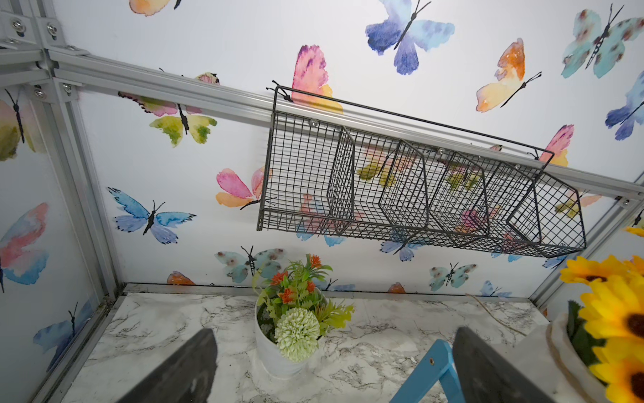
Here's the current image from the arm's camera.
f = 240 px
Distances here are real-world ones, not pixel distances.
Measured point to point, the spot at pixel <567, 97> and the spot at pixel <583, 71> are 4.4 cm apart.
Comparing the spot at pixel <71, 24> and the spot at pixel <521, 185>, the more distant object is the spot at pixel <521, 185>.
Of the two, the spot at pixel <567, 97> and the spot at pixel <310, 339>, the farther is the spot at pixel <567, 97>.
From the lens, the spot at pixel <402, 200> is about 50.6 cm away.
The camera is separated from the spot at pixel <556, 81> by 43.2 cm.
The estimated distance from the spot at pixel <521, 185> to the spot at pixel <310, 339> is 53.9 cm.
From where the picture was taken, the spot at pixel <583, 71> is about 42.8 cm away.
A string stretched from the spot at pixel <402, 200> to the spot at pixel <71, 24> would measure 56.3 cm.
